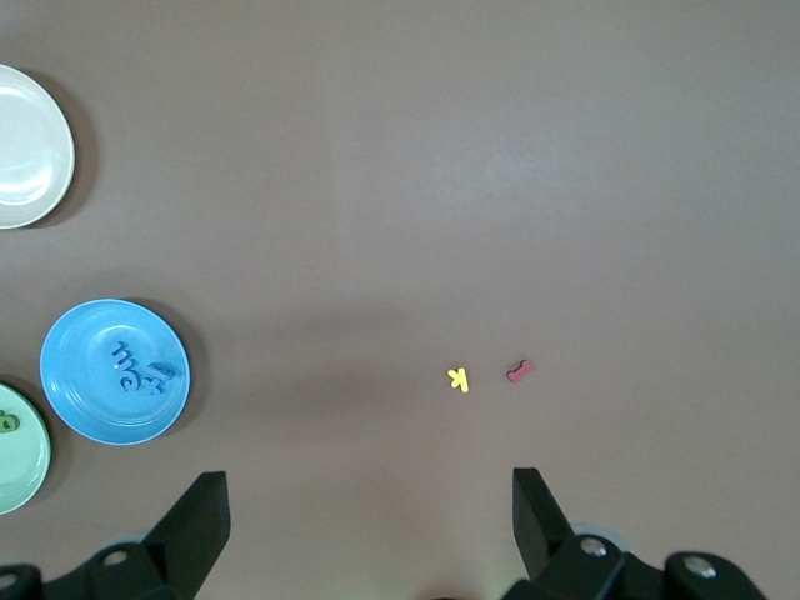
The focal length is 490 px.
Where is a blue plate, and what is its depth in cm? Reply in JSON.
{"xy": [115, 363], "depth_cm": 64.6}
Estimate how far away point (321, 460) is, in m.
0.668
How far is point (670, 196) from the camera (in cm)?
60.7
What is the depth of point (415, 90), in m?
0.598
